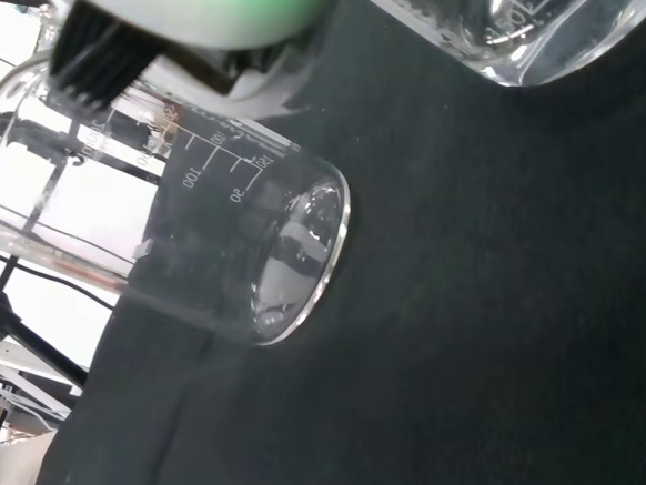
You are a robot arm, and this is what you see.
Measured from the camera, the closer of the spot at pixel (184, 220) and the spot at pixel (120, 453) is the spot at pixel (184, 220).
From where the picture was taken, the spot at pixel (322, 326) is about 0.188 meters away.
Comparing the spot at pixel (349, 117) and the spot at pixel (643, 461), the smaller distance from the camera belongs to the spot at pixel (643, 461).
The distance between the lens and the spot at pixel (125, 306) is 0.444 meters.
